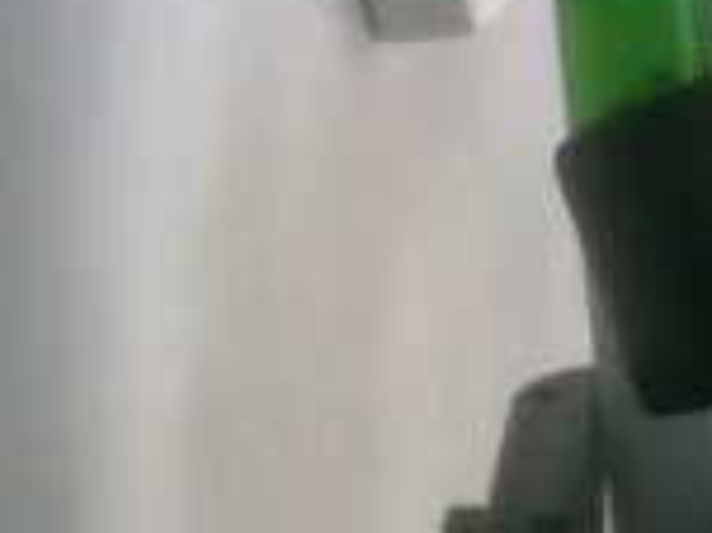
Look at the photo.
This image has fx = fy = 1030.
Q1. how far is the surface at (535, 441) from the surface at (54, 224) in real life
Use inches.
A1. 2.6

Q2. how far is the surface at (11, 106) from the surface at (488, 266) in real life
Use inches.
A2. 4.6

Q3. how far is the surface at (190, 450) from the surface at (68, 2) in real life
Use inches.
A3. 2.2

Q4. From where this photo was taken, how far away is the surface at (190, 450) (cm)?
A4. 14.4

